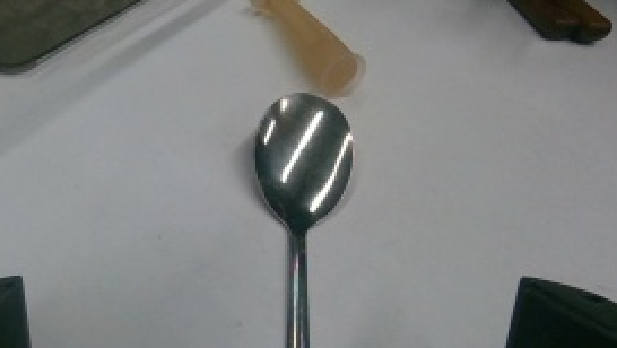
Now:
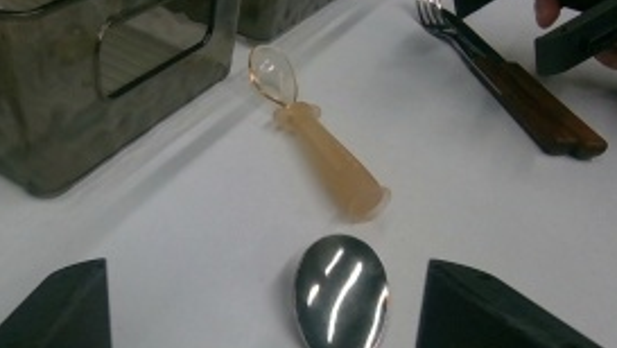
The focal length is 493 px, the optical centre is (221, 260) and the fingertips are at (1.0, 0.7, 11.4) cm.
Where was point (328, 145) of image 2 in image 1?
[303, 21]
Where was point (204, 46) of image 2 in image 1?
out of view
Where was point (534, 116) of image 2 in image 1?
out of view
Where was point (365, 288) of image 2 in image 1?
[327, 131]
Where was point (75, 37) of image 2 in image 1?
out of view
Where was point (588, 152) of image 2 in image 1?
[590, 35]
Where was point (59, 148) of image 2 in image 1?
[25, 24]
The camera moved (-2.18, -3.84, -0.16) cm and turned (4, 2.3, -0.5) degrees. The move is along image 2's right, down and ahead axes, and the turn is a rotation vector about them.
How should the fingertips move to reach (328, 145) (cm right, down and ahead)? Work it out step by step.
Match in image 1: (303, 21)
Lens distortion: small
Corrected for the turn = (303, 21) rotated by (-4, -2.3, 0.5) degrees = (282, 64)
Parallax in y = 64 - 145 = -81 px
Pixels from centre = 64 - 260 = -196 px
Depth = (focal length · move down - pixels from centre · move ahead) / parallax = (493 · (-3.84) - (-196) · (-0.16)) / (-81) = (-1893.12 - 31.36) / (-81) = -1924.48 / (-81) = 23.8 cm
Right of the camera = (x - centre x) · depth / focal length = (328 - 221) · 23.8 / 493 = 5.2 cm
Down from the camera = (y - centre y) · depth / focal length = (145 - 260) · 23.8 / 493 = -5.6 cm
From the fingertips = (right, down, depth) - fingertips = (5.2, -5.6, 23.8) - (1.0, 0.7, 11.4) = (4.2, -6.3, 12.4) cm
If I closed now, would that point be between the fingertips? no
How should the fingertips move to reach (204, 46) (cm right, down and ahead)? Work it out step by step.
Match in image 1: out of view, so can't triangulate
Depth by eye ≈ 25.1 cm
Right of the camera = (x - centre x) · depth / focal length = (204 - 221) · 25.1 / 493 = -0.9 cm
Down from the camera = (y - centre y) · depth / focal length = (46 - 260) · 25.1 / 493 = -10.9 cm
From the fingertips = (right, down, depth) - fingertips = (-0.9, -10.9, 25.1) - (1.0, 0.7, 11.4) = (-1.9, -11.6, 13.7) cm
If I closed now, would that point be between the fingertips? no
